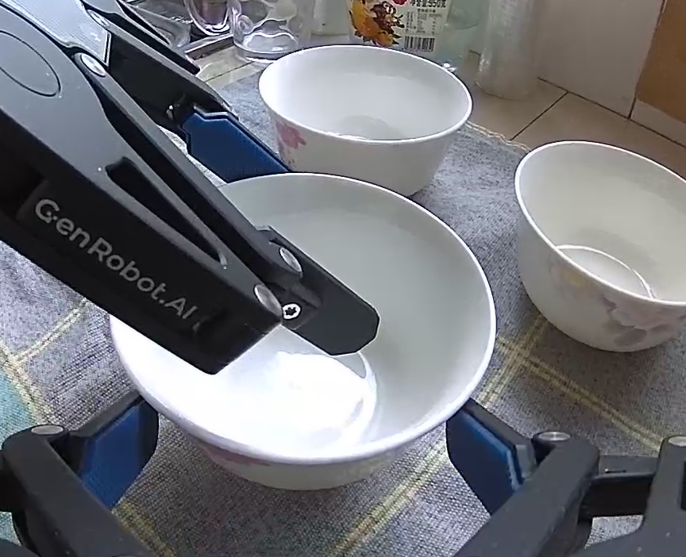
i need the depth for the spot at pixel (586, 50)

412 millimeters or so.

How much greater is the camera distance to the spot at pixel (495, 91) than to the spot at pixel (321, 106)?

Roughly 90 millimeters.

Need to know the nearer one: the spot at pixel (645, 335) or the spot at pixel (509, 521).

The spot at pixel (509, 521) is closer to the camera.

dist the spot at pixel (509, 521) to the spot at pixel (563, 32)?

About 440 millimeters.

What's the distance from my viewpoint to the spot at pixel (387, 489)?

That's 184 millimeters.

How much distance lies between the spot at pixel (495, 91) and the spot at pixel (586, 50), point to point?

Approximately 88 millimeters.

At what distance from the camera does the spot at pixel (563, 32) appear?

Maybe 416 millimeters.

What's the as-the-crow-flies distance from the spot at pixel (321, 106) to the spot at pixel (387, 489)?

The distance is about 218 millimeters.

